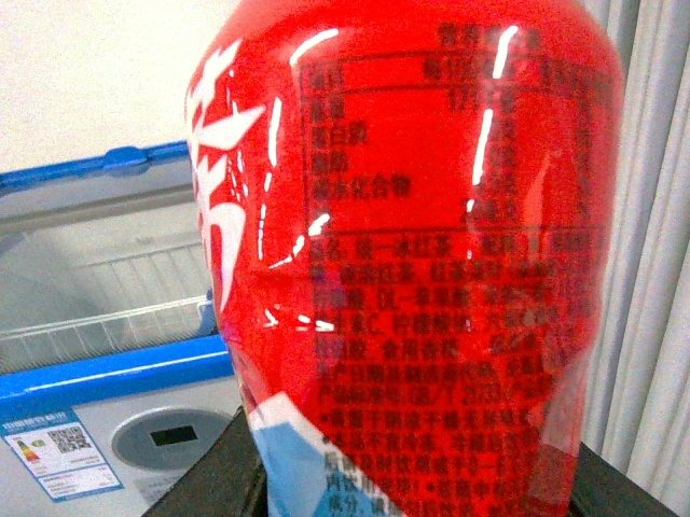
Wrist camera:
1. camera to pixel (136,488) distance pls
0.428 m
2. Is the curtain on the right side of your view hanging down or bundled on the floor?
The curtain is hanging down in vertical folds.
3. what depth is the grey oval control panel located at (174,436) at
0.397 m
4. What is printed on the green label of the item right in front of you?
The label is red, not green.
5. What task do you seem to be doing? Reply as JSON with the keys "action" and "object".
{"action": "holding or moving", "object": "red-labelled drink container"}
